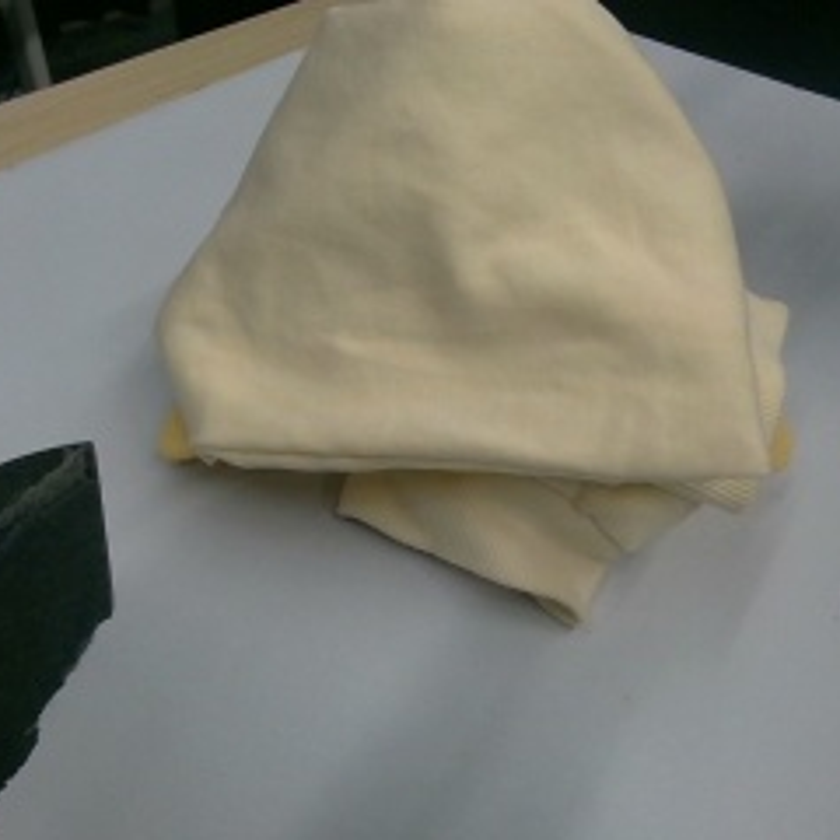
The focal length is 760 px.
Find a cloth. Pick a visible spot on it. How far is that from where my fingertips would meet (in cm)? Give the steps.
Where the fingertips would meet: at (474, 470), depth ≈ 11.4 cm
Cloth: at (491, 295), depth ≈ 19.2 cm
Ahead = object depth - fingertip depth = 19.2 - 11.4 = 7.8 cm
Right of the fingertips ≈ 1.1 cm
Down from the fingertips ≈ -3.9 cm
Distance = sqrt(ahead^2 + right^2 + down^2) = sqrt(7.8^2 + 1.1^2 + (-3.9)^2) = 8.8 cm
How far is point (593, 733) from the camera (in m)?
0.193
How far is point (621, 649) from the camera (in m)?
0.209
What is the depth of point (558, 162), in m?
0.196
